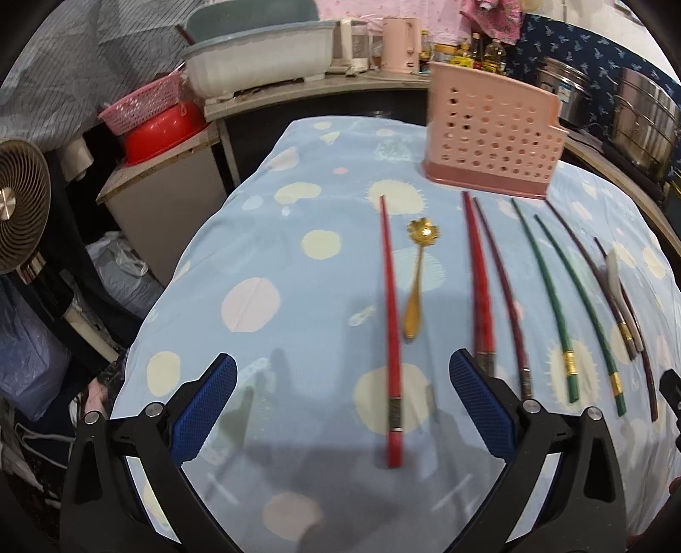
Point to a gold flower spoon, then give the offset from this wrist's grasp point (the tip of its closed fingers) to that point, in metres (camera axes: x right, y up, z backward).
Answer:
(417, 281), offset (0.058, 0.031, -0.060)

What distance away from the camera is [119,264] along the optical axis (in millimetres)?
567

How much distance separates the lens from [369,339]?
16.3 cm

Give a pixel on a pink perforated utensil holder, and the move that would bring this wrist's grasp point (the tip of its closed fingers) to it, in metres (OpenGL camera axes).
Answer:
(490, 141), offset (0.167, 0.187, -0.100)

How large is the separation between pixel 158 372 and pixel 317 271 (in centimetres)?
14.4

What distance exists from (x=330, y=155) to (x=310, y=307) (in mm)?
240

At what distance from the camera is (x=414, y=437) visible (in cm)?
12.0

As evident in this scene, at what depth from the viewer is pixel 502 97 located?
0.609 ft

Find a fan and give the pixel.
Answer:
[21, 209]

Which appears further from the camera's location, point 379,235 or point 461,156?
point 461,156

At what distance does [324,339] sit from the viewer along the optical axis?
16.3cm

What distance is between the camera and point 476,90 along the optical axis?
191 millimetres

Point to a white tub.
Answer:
(260,55)

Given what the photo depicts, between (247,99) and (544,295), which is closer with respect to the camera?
(544,295)

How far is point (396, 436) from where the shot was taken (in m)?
0.118

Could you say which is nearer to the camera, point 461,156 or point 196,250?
point 196,250

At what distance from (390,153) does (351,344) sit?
284 millimetres

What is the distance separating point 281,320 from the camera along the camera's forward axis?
172 millimetres

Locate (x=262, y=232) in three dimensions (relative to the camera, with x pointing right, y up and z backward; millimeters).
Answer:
(-71, 40, -231)

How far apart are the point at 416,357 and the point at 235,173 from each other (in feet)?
2.043

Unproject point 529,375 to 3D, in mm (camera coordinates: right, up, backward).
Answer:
(124, -65, -131)

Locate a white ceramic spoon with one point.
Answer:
[615, 277]
